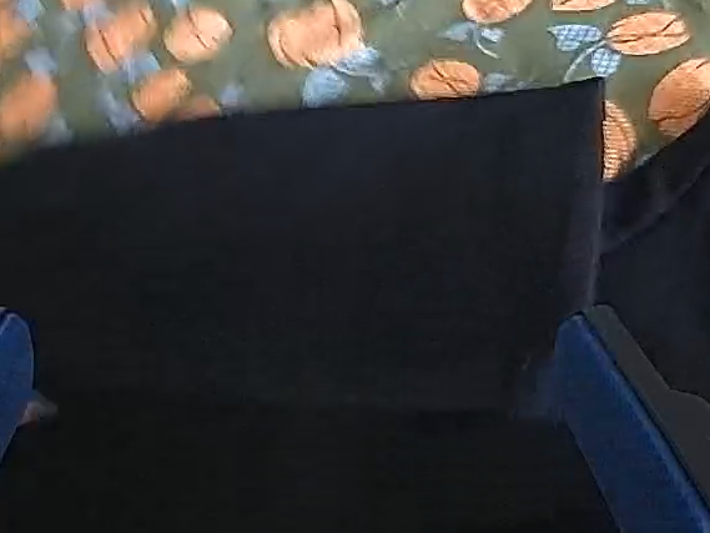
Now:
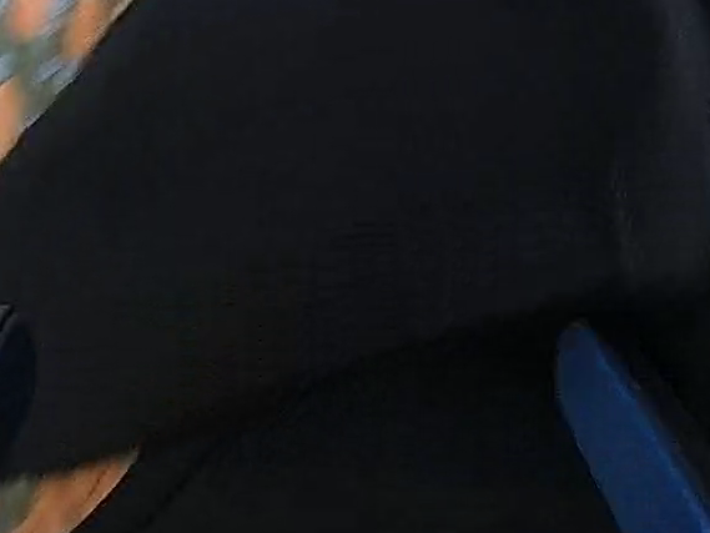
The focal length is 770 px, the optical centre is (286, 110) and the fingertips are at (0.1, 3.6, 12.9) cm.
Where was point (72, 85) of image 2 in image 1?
[128, 135]
